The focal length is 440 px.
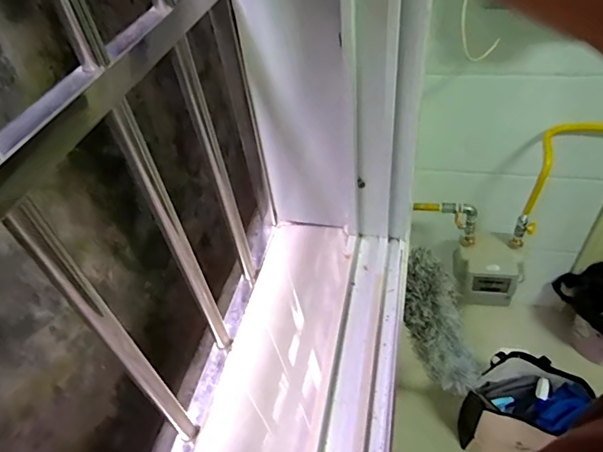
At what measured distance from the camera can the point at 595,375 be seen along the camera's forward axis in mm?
1346

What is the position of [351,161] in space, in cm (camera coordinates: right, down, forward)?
(6.3, -8.2, 55.9)

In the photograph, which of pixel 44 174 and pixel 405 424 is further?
pixel 405 424

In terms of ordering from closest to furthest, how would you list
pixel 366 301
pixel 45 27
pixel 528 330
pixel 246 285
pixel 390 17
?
1. pixel 390 17
2. pixel 366 301
3. pixel 246 285
4. pixel 45 27
5. pixel 528 330

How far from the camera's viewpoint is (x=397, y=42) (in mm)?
439

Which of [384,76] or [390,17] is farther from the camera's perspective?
[384,76]

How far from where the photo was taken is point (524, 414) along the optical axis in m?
1.120

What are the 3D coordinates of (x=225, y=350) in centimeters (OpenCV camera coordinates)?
(-9.5, 15.5, 54.9)

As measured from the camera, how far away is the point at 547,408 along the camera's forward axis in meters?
1.106

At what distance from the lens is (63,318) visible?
0.996m

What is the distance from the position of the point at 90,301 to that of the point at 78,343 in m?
0.860

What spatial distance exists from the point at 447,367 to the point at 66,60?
110.9 cm

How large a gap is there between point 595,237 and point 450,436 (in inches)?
28.35

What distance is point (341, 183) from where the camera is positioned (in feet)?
1.974

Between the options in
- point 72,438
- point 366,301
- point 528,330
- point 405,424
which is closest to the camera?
point 366,301

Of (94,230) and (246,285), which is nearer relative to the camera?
(246,285)

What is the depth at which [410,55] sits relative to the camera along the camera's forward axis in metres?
0.451

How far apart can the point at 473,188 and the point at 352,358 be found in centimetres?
87.6

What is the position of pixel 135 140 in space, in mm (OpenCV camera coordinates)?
(-127, -65, 338)

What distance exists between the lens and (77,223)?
1.051 meters

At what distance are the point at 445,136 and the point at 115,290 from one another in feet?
3.235

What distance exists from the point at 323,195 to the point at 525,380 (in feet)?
3.057

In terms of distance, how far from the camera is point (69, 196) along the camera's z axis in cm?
102.0
